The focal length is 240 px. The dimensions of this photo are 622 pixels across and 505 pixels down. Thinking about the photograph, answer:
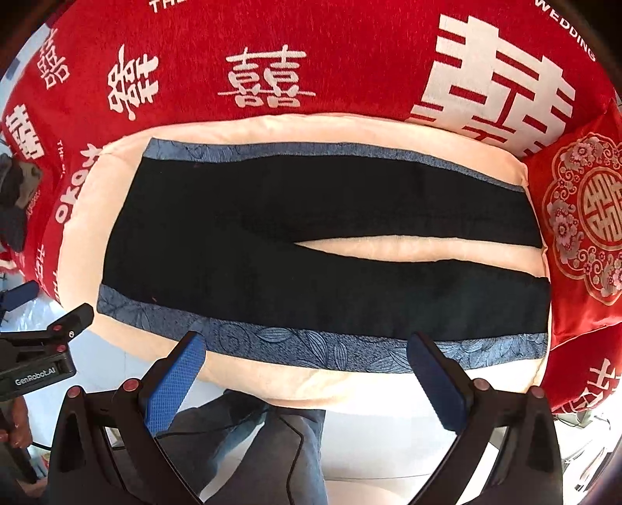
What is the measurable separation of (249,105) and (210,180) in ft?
0.618

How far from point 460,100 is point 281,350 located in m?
0.512

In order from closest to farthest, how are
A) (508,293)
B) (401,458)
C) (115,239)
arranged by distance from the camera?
(508,293) → (115,239) → (401,458)

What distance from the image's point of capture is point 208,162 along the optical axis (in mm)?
410

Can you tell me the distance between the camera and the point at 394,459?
656 mm

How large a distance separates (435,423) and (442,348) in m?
0.727

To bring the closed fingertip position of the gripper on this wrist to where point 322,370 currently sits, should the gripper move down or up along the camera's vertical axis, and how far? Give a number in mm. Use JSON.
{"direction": "down", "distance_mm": 108}

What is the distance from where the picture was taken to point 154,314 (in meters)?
0.329

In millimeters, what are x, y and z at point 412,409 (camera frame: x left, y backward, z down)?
(-163, -293, 222)

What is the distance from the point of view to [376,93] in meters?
0.332

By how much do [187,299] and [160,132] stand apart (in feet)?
1.454

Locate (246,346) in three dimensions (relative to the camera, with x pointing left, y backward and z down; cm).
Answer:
(8.2, -30.9, 11.2)

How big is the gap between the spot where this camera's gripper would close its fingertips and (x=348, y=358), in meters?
0.186

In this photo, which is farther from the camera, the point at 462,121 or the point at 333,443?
the point at 333,443

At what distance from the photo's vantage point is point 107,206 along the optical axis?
1.355 ft

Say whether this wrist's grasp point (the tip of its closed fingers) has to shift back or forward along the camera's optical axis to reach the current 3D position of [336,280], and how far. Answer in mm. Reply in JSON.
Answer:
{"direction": "forward", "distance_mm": 158}

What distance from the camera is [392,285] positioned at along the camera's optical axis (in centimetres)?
28.2

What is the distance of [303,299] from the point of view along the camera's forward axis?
292 mm

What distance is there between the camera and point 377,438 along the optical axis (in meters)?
0.690

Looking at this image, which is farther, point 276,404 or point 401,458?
point 401,458

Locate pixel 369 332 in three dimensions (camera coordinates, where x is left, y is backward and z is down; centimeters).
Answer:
(-7.9, -28.4, 8.5)

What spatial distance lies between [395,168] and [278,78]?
268 millimetres

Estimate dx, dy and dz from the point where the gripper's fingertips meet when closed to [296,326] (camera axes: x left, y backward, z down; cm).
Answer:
(1.4, -16.6, 4.2)

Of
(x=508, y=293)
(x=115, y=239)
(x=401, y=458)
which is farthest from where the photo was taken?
(x=401, y=458)

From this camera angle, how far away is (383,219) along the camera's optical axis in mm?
329

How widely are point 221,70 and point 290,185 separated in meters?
0.280
